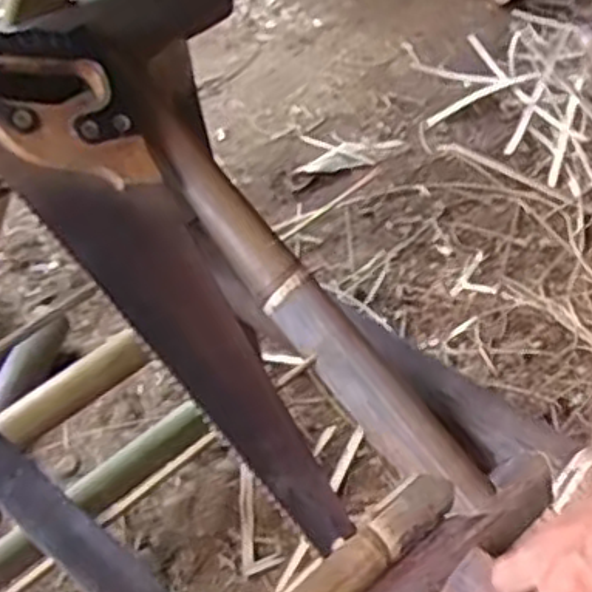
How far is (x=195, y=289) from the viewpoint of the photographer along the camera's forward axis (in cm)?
73.8

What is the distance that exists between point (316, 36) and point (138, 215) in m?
1.276

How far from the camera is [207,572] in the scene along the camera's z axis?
1074 millimetres

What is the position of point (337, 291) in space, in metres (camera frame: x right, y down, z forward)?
(0.065, -0.004, 1.414)

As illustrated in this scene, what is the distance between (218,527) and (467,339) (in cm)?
45.3

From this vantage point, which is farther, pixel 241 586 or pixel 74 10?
pixel 241 586

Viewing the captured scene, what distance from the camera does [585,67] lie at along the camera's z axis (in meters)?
1.713

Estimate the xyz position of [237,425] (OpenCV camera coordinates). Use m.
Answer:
(-0.046, 0.103, 0.701)

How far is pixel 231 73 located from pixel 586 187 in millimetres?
729

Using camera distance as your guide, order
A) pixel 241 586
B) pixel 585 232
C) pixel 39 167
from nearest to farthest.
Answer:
1. pixel 39 167
2. pixel 241 586
3. pixel 585 232

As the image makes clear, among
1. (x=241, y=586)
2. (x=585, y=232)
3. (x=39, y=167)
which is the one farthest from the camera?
(x=585, y=232)

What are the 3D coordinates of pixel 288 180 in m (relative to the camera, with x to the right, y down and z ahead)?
(-0.013, -0.198, 1.624)

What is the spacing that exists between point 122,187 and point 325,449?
58.2 centimetres

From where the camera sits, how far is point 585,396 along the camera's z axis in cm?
119.3

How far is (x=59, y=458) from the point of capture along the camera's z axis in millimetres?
1205

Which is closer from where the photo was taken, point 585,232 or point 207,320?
point 207,320

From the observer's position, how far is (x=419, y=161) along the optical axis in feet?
5.353

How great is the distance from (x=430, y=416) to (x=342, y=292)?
2.165 ft

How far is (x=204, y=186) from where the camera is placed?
772mm

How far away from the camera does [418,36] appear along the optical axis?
6.223 ft

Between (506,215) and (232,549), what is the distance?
73.9 cm

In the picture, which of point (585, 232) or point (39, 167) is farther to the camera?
point (585, 232)

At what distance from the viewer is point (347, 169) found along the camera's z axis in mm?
1629
